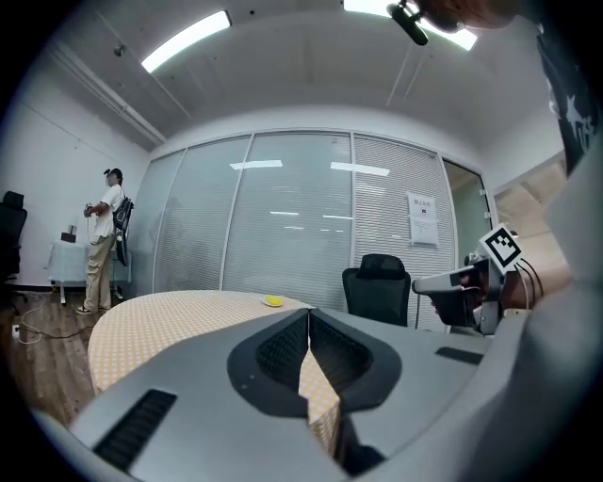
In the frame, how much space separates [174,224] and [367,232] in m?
2.009

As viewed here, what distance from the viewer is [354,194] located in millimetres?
1178

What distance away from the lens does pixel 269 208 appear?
1.220 meters

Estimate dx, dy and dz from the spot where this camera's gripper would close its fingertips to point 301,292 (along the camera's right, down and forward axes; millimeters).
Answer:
(-28, 361, 981)

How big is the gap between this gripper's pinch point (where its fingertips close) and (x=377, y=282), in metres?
0.965

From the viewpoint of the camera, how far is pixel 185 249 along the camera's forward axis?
1225mm

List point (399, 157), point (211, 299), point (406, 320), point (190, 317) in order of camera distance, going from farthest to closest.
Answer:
point (399, 157), point (406, 320), point (211, 299), point (190, 317)

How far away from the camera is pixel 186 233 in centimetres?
125.3

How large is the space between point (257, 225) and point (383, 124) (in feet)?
6.039

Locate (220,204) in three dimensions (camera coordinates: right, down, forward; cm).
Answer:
(-82.5, -35.2, 126.6)

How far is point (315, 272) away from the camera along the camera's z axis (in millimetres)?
1107

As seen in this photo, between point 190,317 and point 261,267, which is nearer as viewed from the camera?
point 190,317

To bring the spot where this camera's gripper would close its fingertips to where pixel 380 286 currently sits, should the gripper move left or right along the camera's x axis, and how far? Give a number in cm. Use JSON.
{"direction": "right", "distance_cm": 52.1}

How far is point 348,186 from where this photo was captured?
1.198m

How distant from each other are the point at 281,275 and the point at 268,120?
1765mm

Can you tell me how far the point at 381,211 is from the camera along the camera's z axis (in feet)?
3.747

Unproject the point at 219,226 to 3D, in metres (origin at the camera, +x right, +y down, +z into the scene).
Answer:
(-0.800, -0.132, 1.228)

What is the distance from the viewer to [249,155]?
52.70 inches

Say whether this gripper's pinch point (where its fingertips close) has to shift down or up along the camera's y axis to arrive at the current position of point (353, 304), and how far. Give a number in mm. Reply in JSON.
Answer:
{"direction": "down", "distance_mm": 381}

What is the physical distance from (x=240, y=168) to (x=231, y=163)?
171mm

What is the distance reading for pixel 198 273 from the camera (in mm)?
1174

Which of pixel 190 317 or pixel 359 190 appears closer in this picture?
pixel 190 317

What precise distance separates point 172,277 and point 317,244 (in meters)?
1.572

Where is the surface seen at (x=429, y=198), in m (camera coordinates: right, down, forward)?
(1.249, -0.420, 1.114)

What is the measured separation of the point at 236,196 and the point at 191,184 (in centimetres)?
71.5

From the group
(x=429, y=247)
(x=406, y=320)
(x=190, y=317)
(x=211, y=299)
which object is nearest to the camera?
(x=190, y=317)

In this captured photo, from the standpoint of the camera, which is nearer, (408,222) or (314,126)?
(408,222)
